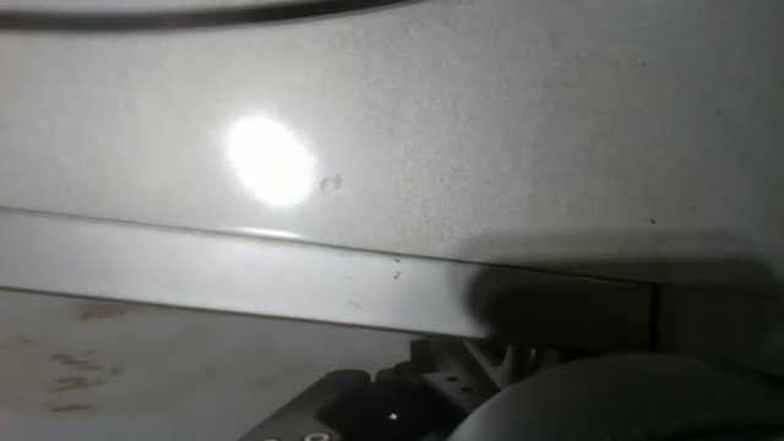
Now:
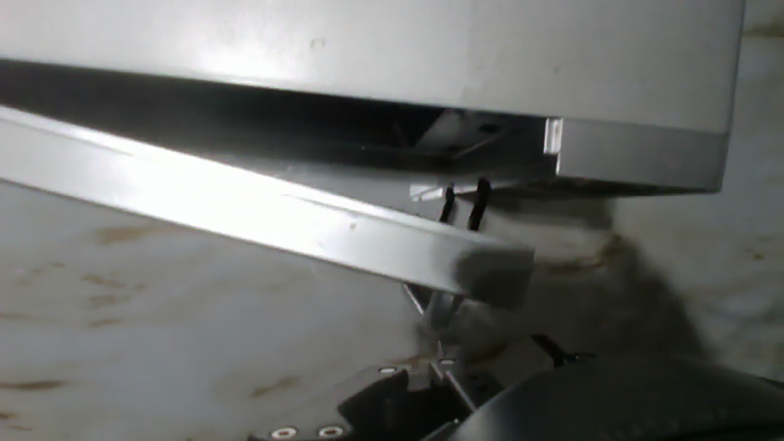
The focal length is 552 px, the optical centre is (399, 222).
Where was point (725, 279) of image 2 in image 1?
out of view
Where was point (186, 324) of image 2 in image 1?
[163, 419]
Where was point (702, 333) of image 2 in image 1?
out of view
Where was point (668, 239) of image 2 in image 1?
hidden
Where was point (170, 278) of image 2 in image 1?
[150, 365]
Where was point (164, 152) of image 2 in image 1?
moved
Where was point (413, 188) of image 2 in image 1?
hidden
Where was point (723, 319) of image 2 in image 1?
out of view
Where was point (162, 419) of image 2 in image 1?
out of view
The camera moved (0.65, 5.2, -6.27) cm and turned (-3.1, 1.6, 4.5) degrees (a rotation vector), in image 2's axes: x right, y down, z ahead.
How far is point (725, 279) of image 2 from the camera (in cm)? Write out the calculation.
Same point in image 1: out of view, so can't triangulate
Depth by eye ≈ 53.5 cm
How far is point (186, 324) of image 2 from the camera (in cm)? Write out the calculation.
Same point in image 1: (163, 419)
Lens distortion: small
Corrected for the turn = (163, 419) rotated by (3.1, -1.6, -4.5) degrees = (164, 406)
Disparity in y = 406 − 324 = 82 px
Pixels from centre = 406 − 222 = 184 px
Depth = (focal length × move down − pixels from centre × move ahead) / disparity = (552 × 5.2 − 184 × (-6.27)) / 82 = (2870.4 − (-1153.68)) / 82 = 4024.08 / 82 = 49.1 cm
